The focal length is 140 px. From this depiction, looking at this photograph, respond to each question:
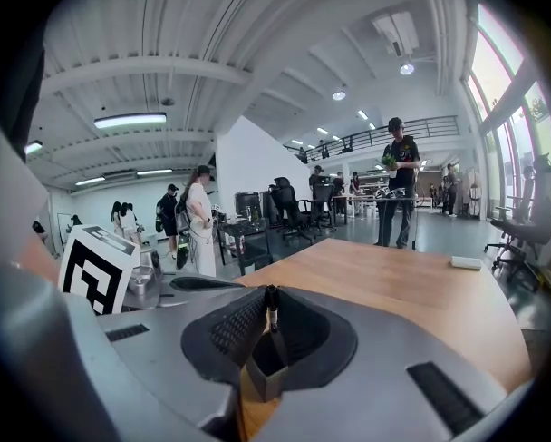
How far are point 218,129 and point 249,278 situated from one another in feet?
9.565

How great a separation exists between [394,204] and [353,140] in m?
5.466

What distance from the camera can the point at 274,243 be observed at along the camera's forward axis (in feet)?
7.732

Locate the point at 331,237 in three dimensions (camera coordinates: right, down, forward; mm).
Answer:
(992, 291, 2324)

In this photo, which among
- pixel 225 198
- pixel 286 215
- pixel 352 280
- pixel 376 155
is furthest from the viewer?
pixel 376 155

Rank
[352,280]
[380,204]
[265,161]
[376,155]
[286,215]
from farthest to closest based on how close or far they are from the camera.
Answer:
1. [376,155]
2. [265,161]
3. [286,215]
4. [380,204]
5. [352,280]

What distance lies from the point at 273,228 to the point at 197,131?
2.936 meters

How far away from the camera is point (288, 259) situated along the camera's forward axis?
0.734m

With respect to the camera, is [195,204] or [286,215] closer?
[195,204]

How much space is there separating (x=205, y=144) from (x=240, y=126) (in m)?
1.097

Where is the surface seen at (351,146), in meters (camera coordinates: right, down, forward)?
(3.275, -3.215, 5.050)

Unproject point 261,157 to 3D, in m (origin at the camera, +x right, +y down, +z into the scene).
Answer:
(-0.382, -1.737, 3.525)

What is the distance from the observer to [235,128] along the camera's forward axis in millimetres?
2890

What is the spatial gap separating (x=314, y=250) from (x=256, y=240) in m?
1.905

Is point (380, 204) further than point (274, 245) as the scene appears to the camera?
No

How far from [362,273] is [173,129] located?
11.971 feet

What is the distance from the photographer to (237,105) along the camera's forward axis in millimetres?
1677

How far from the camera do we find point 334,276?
51.1cm

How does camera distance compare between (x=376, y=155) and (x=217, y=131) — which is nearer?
(x=217, y=131)

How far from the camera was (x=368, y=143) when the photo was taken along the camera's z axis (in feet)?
15.114

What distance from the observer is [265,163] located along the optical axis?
11.933 ft

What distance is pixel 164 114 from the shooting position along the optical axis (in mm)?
1327

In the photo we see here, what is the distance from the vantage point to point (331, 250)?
2.554 feet
